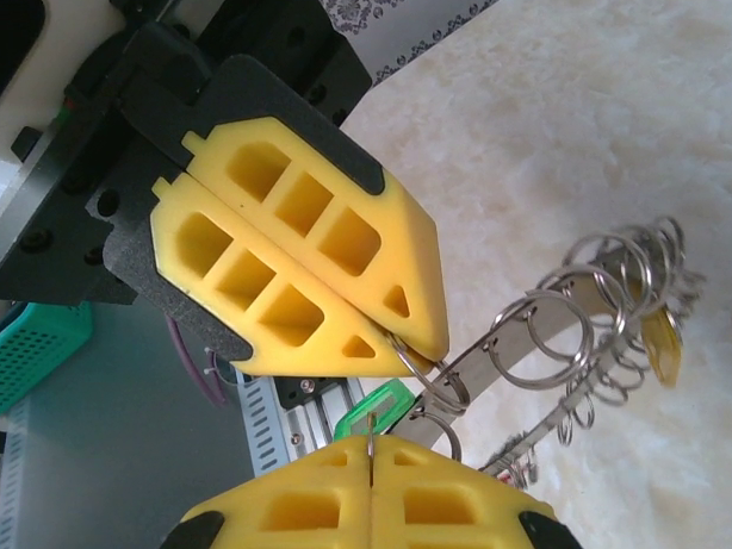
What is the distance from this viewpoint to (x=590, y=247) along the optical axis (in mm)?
388

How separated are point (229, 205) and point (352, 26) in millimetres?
609

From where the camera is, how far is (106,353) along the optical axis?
2.021ft

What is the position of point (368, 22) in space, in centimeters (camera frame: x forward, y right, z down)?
(62.2, 0.4, -33.4)

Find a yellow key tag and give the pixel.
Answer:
[661, 345]

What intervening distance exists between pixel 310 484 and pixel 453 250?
1.290ft

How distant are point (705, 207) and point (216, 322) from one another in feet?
1.317

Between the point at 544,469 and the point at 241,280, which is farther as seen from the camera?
the point at 544,469

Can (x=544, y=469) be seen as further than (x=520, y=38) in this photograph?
No

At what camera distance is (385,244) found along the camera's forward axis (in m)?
0.094

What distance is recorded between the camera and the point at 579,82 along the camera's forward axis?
470 mm

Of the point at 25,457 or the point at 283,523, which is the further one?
the point at 25,457

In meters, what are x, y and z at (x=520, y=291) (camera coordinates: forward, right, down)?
(0.400, 0.132, 0.014)

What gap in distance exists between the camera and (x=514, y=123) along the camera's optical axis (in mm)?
485

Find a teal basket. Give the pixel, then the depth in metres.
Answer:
(31, 349), 0.589 metres

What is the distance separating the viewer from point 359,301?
0.094 meters

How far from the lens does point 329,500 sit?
0.070 meters

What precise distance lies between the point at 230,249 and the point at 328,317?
0.96 inches

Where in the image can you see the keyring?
[585,284]

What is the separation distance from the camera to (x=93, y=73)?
0.333 feet
